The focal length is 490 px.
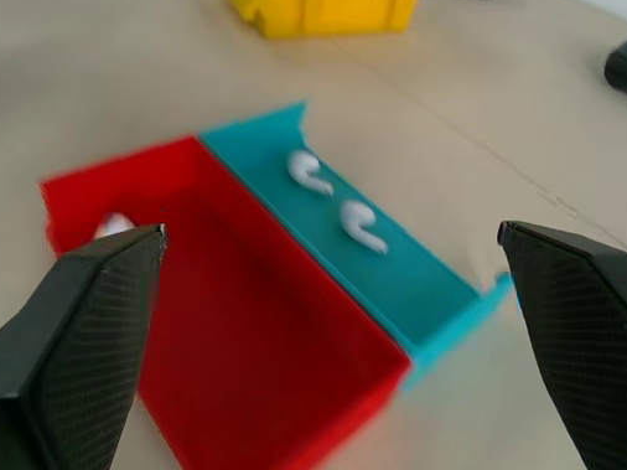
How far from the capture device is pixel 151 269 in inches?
3.69

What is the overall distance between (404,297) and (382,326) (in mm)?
58

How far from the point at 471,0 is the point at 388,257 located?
479 mm

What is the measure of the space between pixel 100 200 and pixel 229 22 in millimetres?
275

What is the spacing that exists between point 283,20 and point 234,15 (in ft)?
0.204

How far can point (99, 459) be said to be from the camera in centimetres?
7.1

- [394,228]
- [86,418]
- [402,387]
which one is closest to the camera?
[86,418]

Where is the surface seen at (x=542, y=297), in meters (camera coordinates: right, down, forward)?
(0.041, 0.011, 0.087)

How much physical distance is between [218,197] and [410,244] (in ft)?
0.386

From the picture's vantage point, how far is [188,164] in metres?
0.296

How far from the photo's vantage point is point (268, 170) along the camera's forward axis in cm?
32.8

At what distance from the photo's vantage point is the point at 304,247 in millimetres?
237

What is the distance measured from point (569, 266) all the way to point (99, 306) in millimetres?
72

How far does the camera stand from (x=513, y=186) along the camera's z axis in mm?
351

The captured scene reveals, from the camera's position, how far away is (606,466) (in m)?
0.070

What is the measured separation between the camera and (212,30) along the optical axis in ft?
1.480

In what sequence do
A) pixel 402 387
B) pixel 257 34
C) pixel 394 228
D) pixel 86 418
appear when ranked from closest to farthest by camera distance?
pixel 86 418 < pixel 402 387 < pixel 394 228 < pixel 257 34

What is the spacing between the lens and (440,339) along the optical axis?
21.5 centimetres

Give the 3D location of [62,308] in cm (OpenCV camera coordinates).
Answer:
(-3.3, 1.0, 6.4)

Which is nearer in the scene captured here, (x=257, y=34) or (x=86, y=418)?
(x=86, y=418)

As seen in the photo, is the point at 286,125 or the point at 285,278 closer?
the point at 285,278

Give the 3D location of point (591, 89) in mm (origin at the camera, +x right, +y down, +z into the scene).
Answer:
(279, -145, 480)

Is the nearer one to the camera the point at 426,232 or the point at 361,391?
the point at 361,391
